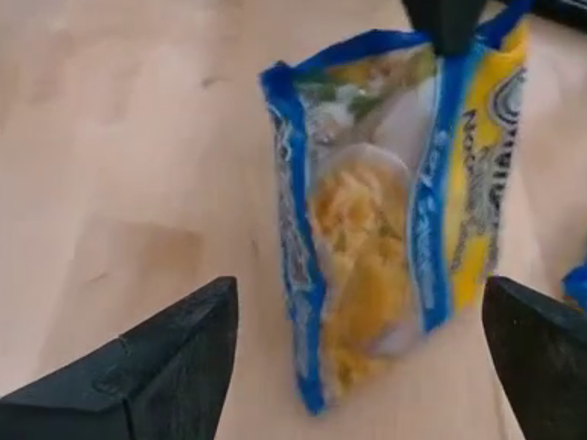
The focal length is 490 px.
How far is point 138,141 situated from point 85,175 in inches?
1.18

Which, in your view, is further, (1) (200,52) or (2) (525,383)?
(1) (200,52)

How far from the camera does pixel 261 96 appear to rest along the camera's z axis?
275mm

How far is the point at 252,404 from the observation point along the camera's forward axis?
18.8cm

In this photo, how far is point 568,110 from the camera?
1.177 ft

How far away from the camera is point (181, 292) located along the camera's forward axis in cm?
20.4

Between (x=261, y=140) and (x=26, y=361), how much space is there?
14.5cm

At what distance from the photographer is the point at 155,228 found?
0.708 feet

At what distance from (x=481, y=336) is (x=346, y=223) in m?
0.13

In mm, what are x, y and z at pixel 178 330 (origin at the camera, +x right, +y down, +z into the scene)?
(-18, 18, 79)

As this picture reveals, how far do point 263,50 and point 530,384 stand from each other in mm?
254

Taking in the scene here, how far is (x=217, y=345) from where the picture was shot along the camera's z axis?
9.0cm

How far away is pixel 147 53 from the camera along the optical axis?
26.7 centimetres

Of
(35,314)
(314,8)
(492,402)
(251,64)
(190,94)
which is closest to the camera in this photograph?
(35,314)

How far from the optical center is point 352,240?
14.7 cm

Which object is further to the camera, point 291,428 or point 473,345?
point 473,345

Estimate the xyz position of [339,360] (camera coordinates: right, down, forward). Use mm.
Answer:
(16, 49, 172)

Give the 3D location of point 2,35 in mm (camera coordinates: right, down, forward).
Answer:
(-142, -90, 247)

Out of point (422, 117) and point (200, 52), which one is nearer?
point (422, 117)

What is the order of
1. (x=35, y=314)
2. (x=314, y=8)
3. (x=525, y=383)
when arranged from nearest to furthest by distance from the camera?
(x=525, y=383) → (x=35, y=314) → (x=314, y=8)

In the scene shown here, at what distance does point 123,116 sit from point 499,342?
20.5 centimetres

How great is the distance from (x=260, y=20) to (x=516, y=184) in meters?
0.19

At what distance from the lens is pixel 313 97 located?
134 millimetres
